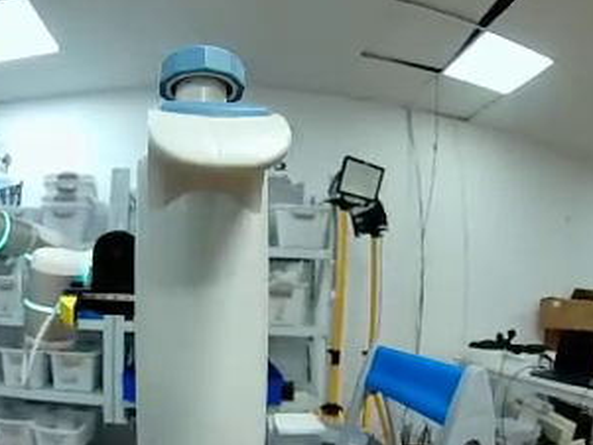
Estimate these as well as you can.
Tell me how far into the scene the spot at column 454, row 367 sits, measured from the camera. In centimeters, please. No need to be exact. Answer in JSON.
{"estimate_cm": 44}
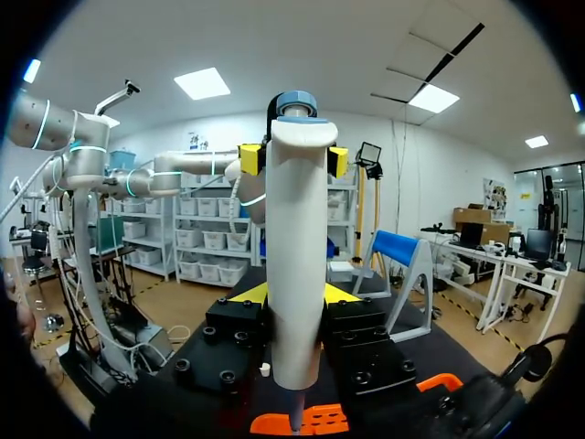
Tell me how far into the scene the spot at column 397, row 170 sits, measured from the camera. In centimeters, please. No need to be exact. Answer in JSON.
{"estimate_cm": 266}
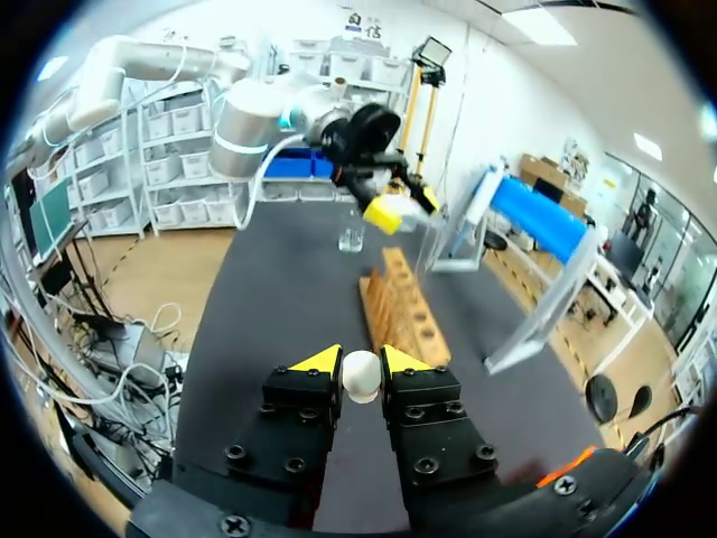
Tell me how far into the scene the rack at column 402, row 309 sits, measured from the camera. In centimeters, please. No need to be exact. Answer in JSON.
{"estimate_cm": 33}
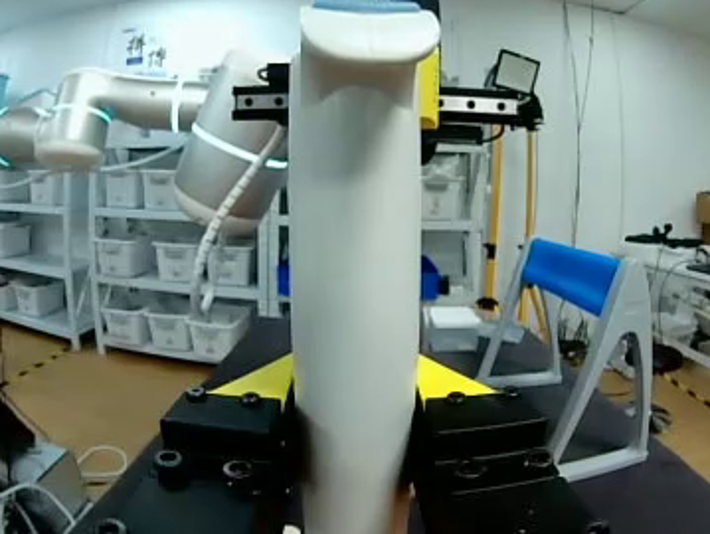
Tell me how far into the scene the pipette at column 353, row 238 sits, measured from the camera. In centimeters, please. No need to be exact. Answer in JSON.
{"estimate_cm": 10}
